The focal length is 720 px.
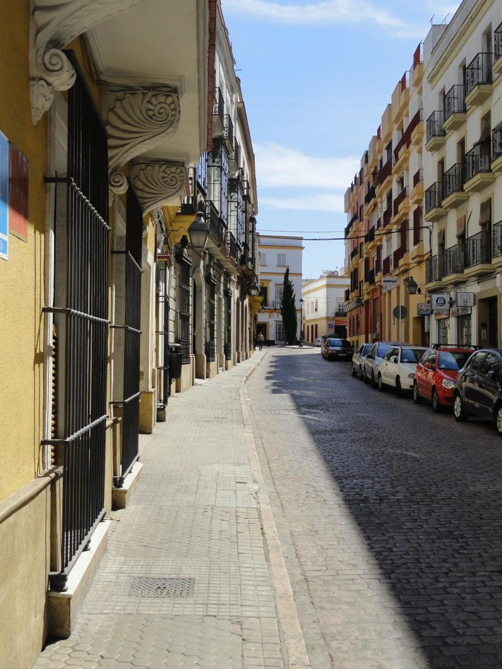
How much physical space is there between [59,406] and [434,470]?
6.32 m

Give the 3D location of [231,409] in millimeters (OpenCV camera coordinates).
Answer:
(-420, 1629, 15687)

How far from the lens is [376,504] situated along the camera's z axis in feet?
24.6

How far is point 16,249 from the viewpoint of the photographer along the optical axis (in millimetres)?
3286

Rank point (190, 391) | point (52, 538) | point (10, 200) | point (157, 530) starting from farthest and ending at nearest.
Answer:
1. point (190, 391)
2. point (157, 530)
3. point (52, 538)
4. point (10, 200)

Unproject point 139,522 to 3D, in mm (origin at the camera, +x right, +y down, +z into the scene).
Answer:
(-982, 1663, 6406)

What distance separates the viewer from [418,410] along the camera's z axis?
665 inches

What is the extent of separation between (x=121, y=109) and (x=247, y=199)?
37526 mm

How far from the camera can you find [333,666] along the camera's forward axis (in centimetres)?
394

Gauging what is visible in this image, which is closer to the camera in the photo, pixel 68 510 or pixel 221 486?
pixel 68 510

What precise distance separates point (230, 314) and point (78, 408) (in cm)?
3125

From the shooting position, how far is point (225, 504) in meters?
7.19

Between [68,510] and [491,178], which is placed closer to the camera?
[68,510]

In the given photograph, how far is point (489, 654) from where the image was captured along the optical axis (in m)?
4.02

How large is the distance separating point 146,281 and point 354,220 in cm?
5327

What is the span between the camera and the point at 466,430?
43.9ft

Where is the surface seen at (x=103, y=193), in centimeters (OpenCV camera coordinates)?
(-110, -105, 538)

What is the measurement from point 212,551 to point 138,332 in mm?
3106

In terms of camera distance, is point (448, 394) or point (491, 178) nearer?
point (448, 394)

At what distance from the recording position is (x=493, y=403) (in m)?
12.7

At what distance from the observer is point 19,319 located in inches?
132

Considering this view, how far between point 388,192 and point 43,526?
4282 centimetres

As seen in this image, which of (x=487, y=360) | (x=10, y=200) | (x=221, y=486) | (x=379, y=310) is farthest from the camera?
(x=379, y=310)
